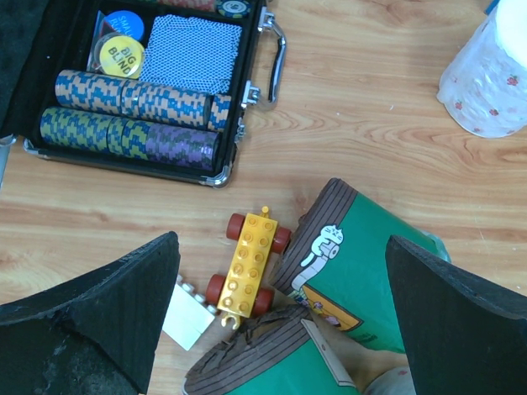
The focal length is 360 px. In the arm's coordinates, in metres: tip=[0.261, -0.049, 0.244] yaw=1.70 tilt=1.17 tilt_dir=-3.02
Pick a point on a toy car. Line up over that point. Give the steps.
Toy car: pixel (250, 264)
Spot straight below the gripper: (277, 273)
Gap right in the picture: about -0.026 m
Gap up in the picture: about 0.012 m
Picture right, in the arm's axes = (cos(yaw), sin(yaw)) = (cos(1.70), sin(1.70)) = (-0.129, 0.992)
Picture up, in the arm's axes = (-sin(yaw), cos(yaw)) = (-0.992, -0.129)
Move = gap right * picture right + gap up * picture up = -0.026 * (-0.129, 0.992) + 0.012 * (-0.992, -0.129) = (-0.009, -0.027) m
New position = tip + move = (0.261, -0.049) + (-0.009, -0.027) = (0.252, -0.076) m
Length of the move = sqrt((-0.009)^2 + (-0.027)^2) = 0.028 m
Lined up already (within 0.02 m)? 0.028 >= 0.02, so no
